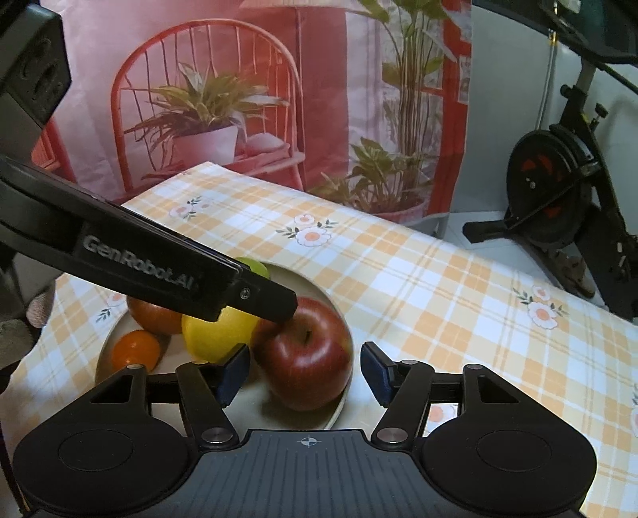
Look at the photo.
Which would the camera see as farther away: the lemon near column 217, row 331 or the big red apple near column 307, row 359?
The lemon is farther.
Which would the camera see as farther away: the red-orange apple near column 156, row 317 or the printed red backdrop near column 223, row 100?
The printed red backdrop is farther.
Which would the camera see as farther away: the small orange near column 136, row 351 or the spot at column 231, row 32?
The spot at column 231, row 32 is farther.
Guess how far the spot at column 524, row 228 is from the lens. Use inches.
Estimated at 38.9 in.
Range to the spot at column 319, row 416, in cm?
Depth: 16.7 cm.
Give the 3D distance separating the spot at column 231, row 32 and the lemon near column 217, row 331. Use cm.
The distance is about 57.1 cm.
